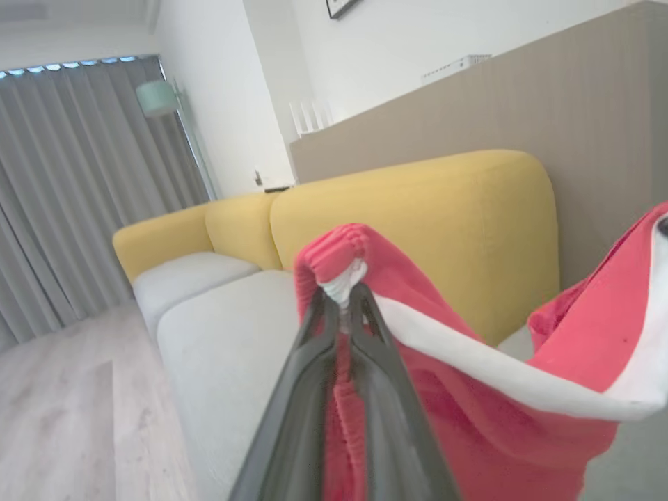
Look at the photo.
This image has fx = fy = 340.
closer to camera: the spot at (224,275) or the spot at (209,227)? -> spot at (224,275)
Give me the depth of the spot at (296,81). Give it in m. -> 1.85
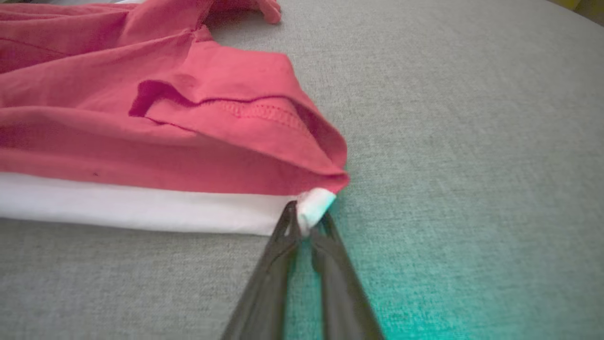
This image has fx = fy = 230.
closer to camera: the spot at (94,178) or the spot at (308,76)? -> spot at (94,178)
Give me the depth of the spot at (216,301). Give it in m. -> 0.09
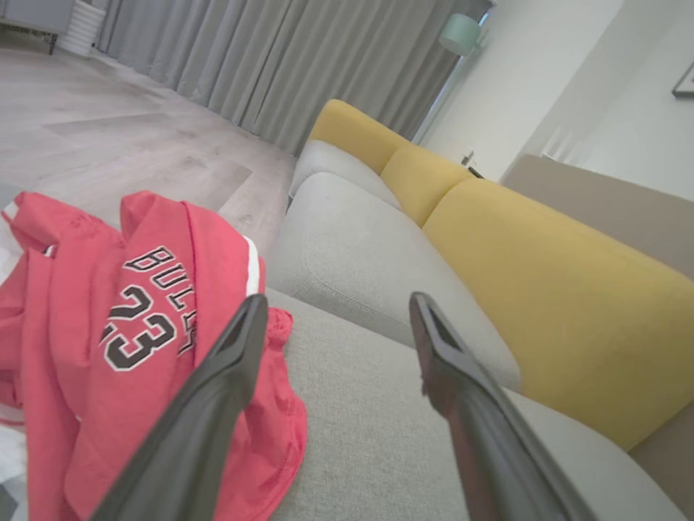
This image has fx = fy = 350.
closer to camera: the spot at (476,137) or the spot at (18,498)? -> spot at (18,498)
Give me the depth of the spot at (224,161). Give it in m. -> 2.16
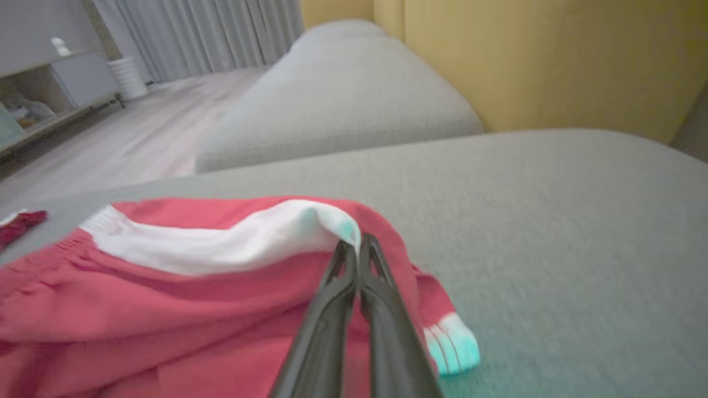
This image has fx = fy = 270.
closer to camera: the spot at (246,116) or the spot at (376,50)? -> spot at (246,116)
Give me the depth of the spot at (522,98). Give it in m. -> 0.45
